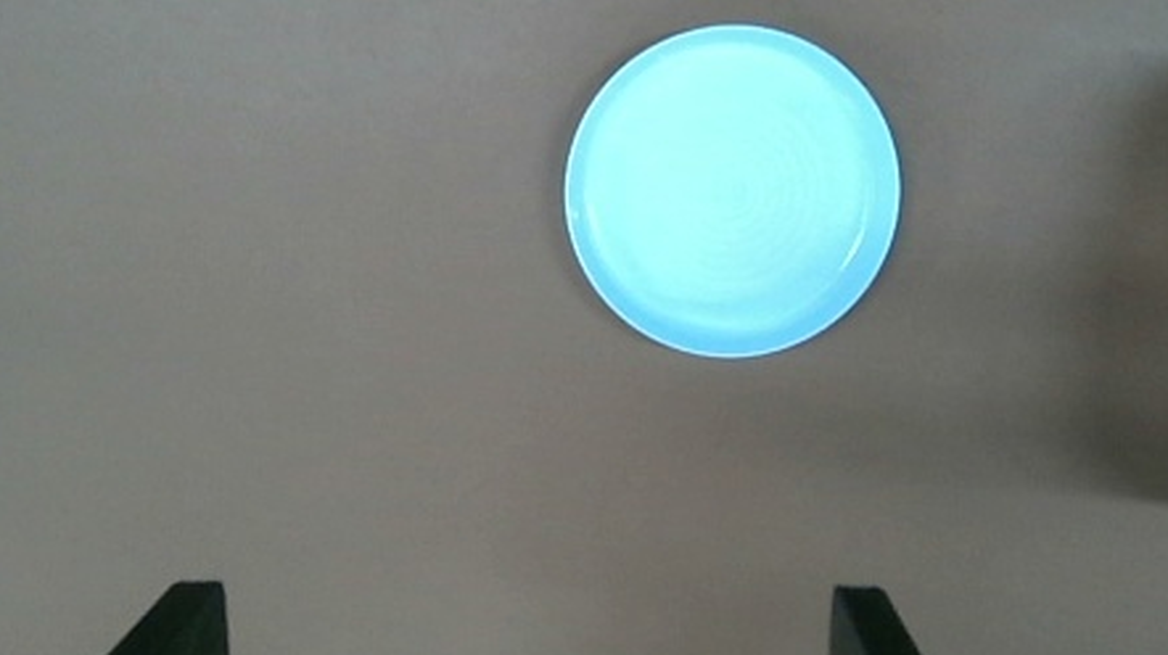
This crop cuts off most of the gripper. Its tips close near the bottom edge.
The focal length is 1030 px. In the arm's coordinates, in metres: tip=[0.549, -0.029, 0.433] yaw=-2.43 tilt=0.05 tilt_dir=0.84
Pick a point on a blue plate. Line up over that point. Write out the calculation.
Blue plate: at (735, 186)
Spot straight below the gripper: (610, 296)
Error right in the picture ~ 0.072 m
Error up in the picture ~ 0.061 m
Picture right, in the arm's axes = (cos(yaw), sin(yaw)) = (cos(-2.43), sin(-2.43)) = (-0.757, -0.653)
Picture up, in the arm's axes = (-sin(yaw), cos(yaw)) = (0.653, -0.757)
Move = error right * picture right + error up * picture up = 0.072 * (-0.757, -0.653) + 0.061 * (0.653, -0.757) = (-0.015, -0.093) m
Target = tip + move = (0.549, -0.029) + (-0.015, -0.093) = (0.534, -0.122) m
Distance to move = sqrt((-0.015)**2 + (-0.093)**2) = 0.094 m
Already lined up (within 0.02 m)? 0.094 >= 0.02, so no
